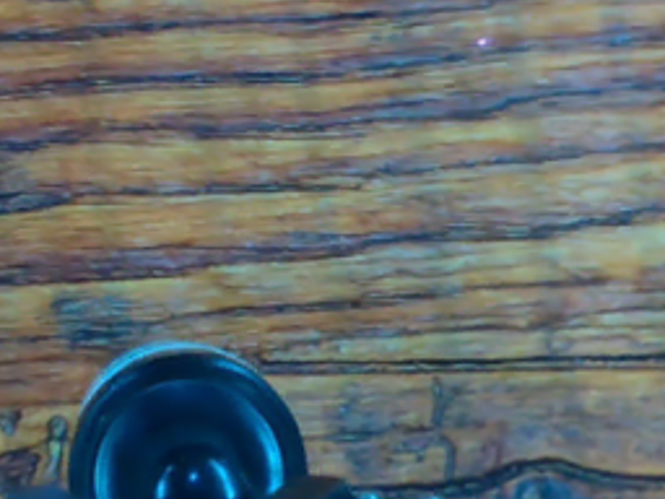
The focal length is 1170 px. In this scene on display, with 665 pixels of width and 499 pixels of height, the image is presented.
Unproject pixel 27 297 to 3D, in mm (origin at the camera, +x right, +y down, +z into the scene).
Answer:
(-110, 18, 416)

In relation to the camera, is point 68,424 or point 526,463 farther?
point 526,463

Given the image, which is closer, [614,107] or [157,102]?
[157,102]

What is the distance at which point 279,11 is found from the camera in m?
0.439

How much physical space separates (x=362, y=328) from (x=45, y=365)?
0.117 metres

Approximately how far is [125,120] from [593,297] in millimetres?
186

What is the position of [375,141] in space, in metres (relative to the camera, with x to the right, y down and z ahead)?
(0.016, -0.040, 0.443)

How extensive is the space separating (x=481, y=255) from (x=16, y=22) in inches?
7.61

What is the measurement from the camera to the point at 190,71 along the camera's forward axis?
0.431m

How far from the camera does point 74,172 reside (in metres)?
0.421

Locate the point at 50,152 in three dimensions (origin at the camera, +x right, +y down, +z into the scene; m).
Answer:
(-0.103, -0.036, 0.420)

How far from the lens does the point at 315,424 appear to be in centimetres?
43.3

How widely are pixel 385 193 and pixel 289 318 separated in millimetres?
59

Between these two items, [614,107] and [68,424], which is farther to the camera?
[614,107]

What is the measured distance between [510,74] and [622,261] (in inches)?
3.20

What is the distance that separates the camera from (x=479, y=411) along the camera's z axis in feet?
1.458

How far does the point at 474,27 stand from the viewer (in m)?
0.452

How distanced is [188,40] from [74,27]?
0.043 m

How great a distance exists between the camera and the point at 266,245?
1.420ft

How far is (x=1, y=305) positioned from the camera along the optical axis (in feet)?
1.358

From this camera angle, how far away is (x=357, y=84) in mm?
443
